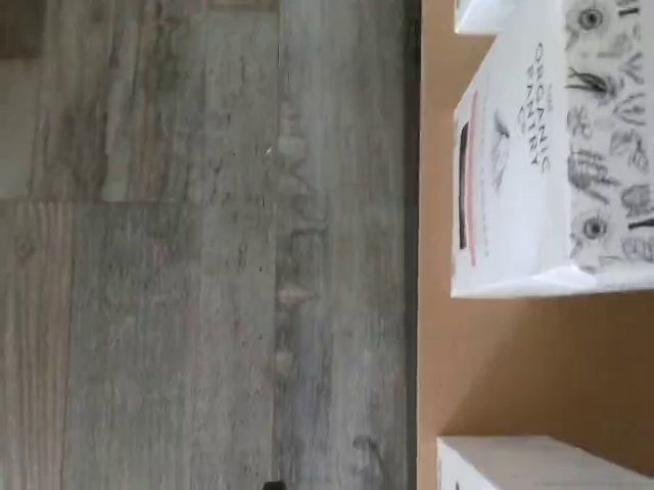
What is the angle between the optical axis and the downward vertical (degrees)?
8°.

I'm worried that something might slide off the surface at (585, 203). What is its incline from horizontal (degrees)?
15°.

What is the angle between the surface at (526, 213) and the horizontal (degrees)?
89°.

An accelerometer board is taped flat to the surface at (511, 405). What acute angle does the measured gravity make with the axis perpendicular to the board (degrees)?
3°.

